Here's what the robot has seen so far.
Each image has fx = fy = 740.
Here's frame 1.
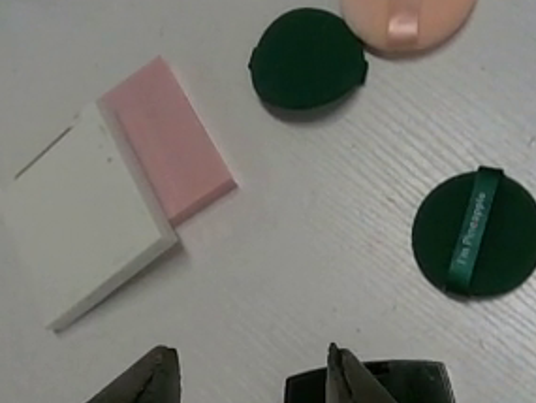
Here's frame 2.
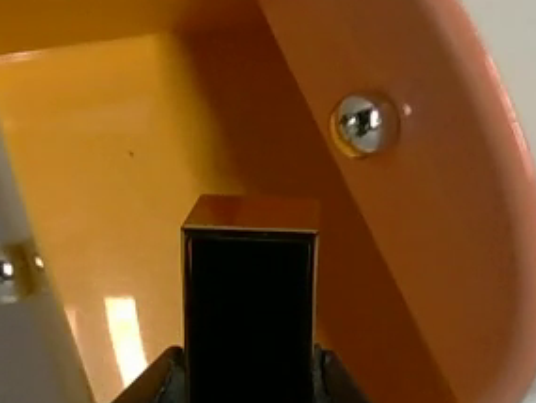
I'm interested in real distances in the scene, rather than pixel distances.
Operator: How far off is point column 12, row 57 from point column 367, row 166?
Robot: Roughly 6.6 inches in a straight line.
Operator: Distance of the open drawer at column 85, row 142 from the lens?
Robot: The camera is 12.9 inches from the open drawer at column 85, row 142.
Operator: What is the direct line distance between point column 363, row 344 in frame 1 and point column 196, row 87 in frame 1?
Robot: Around 5.7 inches, point to point.
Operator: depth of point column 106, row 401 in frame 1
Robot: Close to 4.3 inches.
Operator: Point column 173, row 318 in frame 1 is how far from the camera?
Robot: Around 13.0 inches.
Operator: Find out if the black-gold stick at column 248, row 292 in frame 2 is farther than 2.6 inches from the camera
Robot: yes
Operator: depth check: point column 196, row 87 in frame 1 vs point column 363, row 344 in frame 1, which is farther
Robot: Point column 196, row 87 in frame 1 is more distant.
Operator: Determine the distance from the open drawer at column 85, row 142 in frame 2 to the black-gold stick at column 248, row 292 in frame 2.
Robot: approx 8.6 inches
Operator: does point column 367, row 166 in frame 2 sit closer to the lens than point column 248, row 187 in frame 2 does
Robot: yes
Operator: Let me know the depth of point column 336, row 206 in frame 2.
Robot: 13.9 inches, roughly.
